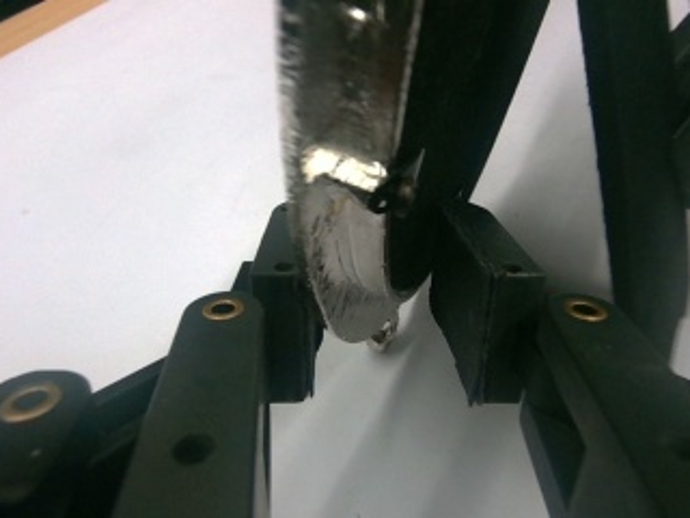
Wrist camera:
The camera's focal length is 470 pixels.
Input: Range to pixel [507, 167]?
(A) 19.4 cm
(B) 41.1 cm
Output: (A)
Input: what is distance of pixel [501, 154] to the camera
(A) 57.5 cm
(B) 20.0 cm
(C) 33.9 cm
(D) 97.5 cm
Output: (B)
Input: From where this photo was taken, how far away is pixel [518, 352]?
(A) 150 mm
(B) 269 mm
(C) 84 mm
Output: (C)
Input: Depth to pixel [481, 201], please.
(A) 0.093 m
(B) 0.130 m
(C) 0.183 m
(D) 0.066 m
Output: (C)
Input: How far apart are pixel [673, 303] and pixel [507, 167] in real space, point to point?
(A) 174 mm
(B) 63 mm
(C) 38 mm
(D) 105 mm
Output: (D)
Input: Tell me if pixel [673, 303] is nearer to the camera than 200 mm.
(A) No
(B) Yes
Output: (B)
